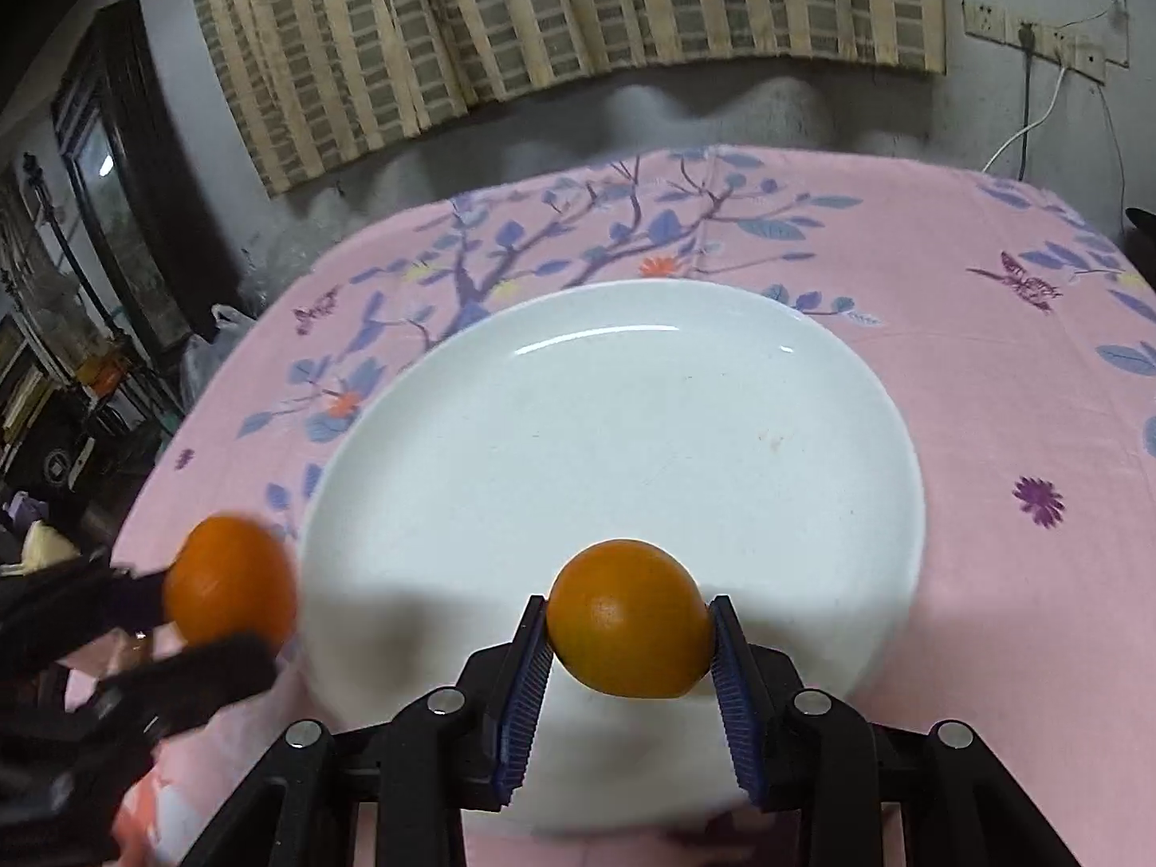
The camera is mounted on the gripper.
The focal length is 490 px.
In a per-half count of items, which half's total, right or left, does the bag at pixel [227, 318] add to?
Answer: Left
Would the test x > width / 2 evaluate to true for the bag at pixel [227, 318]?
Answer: No
